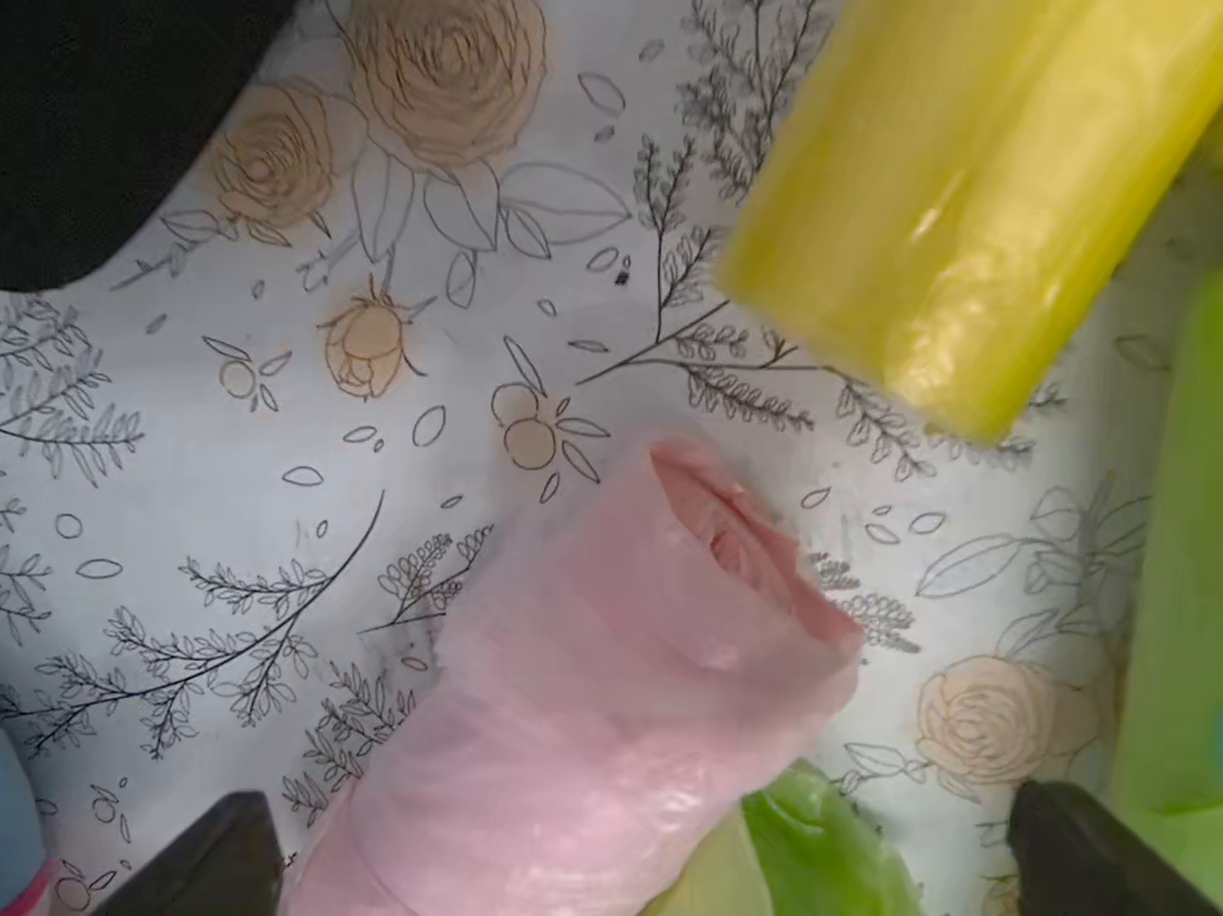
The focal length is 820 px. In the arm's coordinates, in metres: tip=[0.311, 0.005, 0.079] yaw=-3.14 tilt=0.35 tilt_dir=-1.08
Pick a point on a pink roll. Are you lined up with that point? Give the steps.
Pink roll: pixel (650, 659)
Spot straight below the gripper: (663, 704)
Offset right in the picture ≈ -0.002 m
Offset up in the picture ≈ 0.006 m
Picture right, in the arm's axes = (cos(yaw), sin(yaw)) = (cos(-3.14), sin(-3.14)) = (-1.000, -0.002)
Picture up, in the arm's axes = (-sin(yaw), cos(yaw)) = (0.002, -1.000)
Move = offset right · picture right + offset up · picture up = -0.002 · (-1.000, -0.002) + 0.006 · (0.002, -1.000) = (0.002, -0.006) m
Goal = tip + move = (0.311, 0.005) + (0.002, -0.006) = (0.313, -0.001) m
Distance to move = √(0.002² + (-0.006)²) = 0.006 m
Lined up (within 0.02 m)? 0.006 < 0.02, so yes
